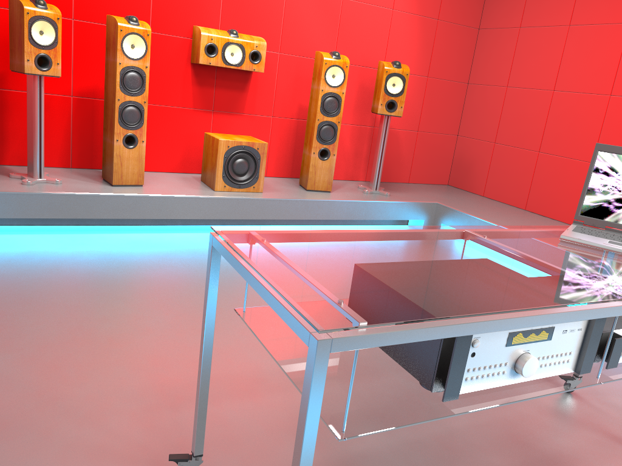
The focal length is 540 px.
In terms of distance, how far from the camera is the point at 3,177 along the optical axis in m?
3.31

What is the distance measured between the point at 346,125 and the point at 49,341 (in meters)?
3.31

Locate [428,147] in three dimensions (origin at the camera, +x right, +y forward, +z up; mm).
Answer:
(1137, 5211, 831)

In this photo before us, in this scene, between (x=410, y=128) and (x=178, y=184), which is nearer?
(x=178, y=184)

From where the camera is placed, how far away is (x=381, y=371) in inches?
44.4

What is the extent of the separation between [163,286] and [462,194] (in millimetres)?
3252

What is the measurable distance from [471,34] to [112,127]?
3.43 metres

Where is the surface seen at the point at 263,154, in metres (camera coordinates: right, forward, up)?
(-0.34, 3.80, 0.55)

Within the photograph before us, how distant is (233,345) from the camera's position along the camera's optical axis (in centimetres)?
215

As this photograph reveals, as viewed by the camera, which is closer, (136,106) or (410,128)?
(136,106)

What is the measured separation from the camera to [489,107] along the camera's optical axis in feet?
16.3

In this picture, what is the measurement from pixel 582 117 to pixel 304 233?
3641mm

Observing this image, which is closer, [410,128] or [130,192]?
[130,192]

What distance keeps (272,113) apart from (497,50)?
2.17 m

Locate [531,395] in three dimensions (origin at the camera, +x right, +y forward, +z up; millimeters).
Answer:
(455, 1110, -336)

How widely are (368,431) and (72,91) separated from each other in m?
3.52

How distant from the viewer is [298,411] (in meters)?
1.77

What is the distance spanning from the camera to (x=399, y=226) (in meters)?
1.50

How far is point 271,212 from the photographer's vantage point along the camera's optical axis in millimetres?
3760

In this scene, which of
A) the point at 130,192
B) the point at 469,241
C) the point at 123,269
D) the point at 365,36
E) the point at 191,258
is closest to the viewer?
the point at 469,241

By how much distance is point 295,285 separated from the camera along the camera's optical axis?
0.96 meters

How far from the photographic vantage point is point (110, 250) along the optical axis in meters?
3.03

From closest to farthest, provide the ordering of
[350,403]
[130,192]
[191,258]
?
[350,403] < [191,258] < [130,192]
